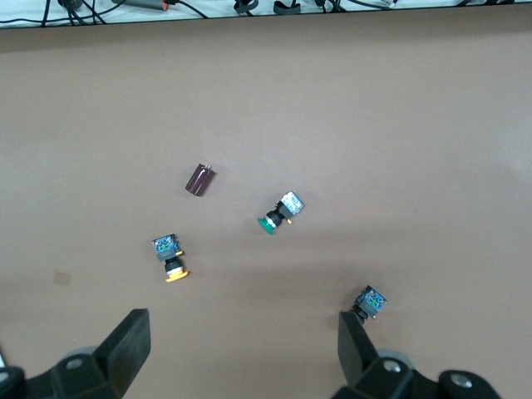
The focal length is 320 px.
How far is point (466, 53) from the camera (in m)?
0.553
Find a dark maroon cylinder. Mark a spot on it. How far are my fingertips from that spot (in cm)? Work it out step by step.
Where the fingertips would meet: at (246, 317), depth ~ 16.4 cm
Dark maroon cylinder: at (198, 183), depth ~ 55.3 cm
Ahead = object depth - fingertip depth = 55.3 - 16.4 = 38.9 cm
Right of the fingertips ~ -10.9 cm
Down from the fingertips ~ -9.0 cm
Total distance = sqrt(ahead**2 + right**2 + down**2) = sqrt(38.9**2 + (-10.9)**2 + (-9.0)**2) = 41.4 cm
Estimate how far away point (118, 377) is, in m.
0.118
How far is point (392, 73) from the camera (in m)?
0.559
